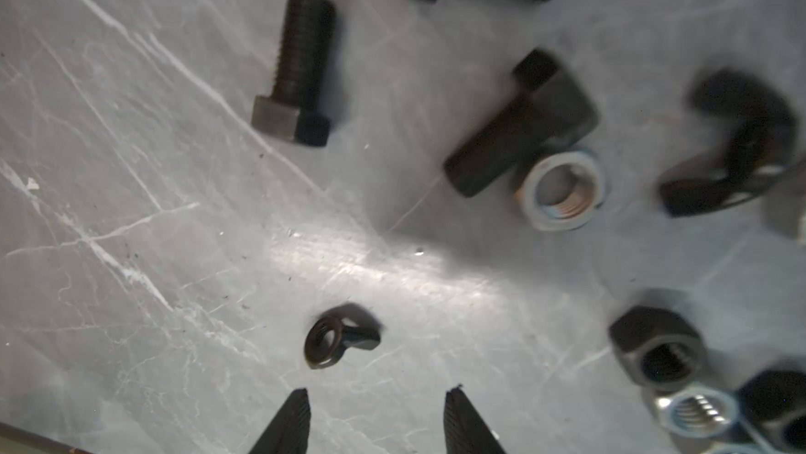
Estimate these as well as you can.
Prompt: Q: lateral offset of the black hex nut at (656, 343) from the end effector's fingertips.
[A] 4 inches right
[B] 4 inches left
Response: A

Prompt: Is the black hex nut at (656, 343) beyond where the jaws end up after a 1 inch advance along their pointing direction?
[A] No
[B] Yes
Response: A

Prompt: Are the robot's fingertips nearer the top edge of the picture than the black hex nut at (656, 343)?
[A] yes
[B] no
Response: B

